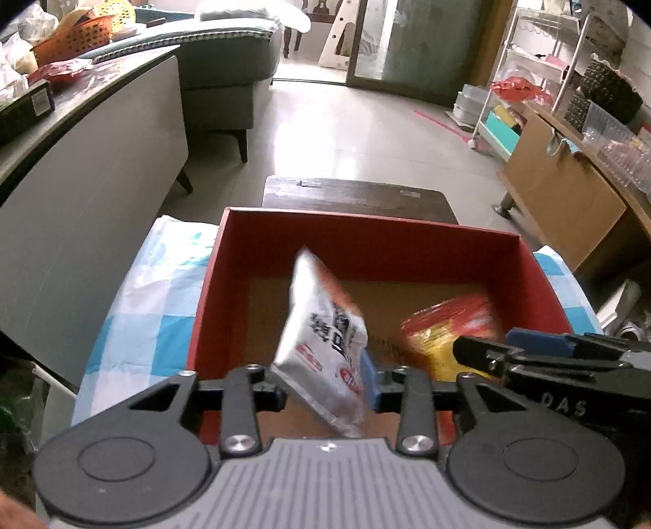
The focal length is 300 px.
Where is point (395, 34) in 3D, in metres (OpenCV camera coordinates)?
(0.375, -1.401, 1.238)

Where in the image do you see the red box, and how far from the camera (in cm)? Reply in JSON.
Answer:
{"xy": [366, 248], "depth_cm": 25.8}

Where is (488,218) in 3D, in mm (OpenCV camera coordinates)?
(499, -205, 841)

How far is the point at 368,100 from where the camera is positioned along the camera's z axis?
4.367 ft

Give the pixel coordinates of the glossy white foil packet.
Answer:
[326,346]

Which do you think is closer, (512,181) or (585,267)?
(585,267)

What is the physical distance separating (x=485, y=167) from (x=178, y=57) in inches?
45.14

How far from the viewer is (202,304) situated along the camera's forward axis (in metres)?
0.166

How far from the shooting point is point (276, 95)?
1.257 metres

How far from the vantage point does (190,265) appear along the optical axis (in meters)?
0.271

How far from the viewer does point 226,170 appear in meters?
0.812

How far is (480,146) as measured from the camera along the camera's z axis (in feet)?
3.725

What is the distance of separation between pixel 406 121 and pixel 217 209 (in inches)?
39.18

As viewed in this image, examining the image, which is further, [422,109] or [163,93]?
[422,109]

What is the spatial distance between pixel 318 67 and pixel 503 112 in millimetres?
1373

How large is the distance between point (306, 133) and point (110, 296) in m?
0.897

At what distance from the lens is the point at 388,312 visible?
265 mm

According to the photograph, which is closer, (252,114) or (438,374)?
(438,374)

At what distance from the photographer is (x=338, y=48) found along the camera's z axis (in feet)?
5.274
